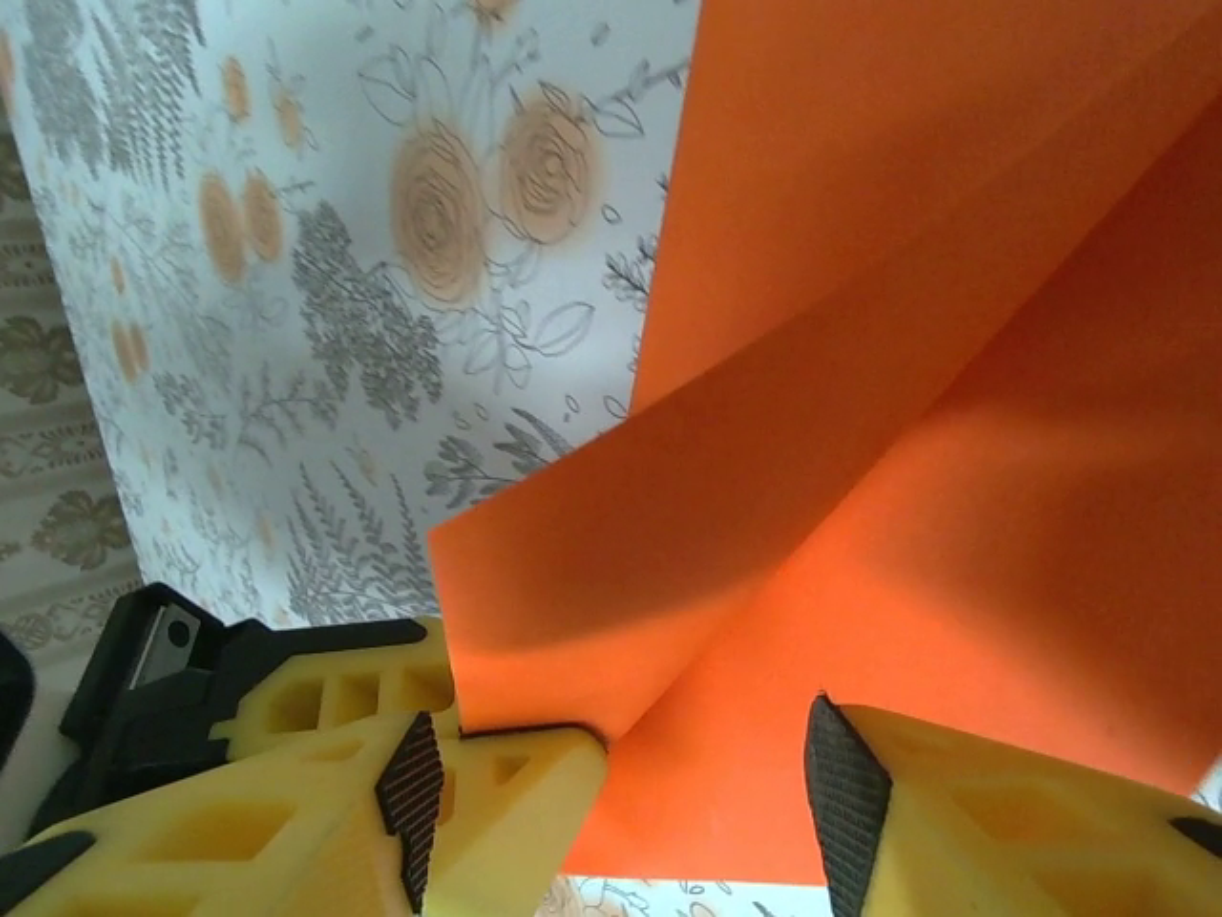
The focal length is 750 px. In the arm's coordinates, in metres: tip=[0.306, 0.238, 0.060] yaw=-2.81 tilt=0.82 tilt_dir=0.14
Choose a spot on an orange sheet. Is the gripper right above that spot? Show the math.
Orange sheet: at (961, 138)
Where the gripper would land: (822, 612)
Offset right in the picture ≈ 0.015 m
Offset up in the picture ≈ 0.072 m
Picture right, in the arm's axes = (cos(yaw), sin(yaw)) = (cos(-2.81), sin(-2.81)) = (-0.946, -0.326)
Picture up, in the arm's axes = (-sin(yaw), cos(yaw)) = (0.326, -0.946)
Move = offset right × picture right + offset up × picture up = 0.015 × (-0.946, -0.326) + 0.072 × (0.326, -0.946) = (0.009, -0.073) m
Target = tip + move = (0.306, 0.238) + (0.009, -0.073) = (0.315, 0.165) m
Length of the move = √(0.009² + (-0.073)²) = 0.074 m
Lined up (within 0.02 m)? 0.074 ≥ 0.02, so no
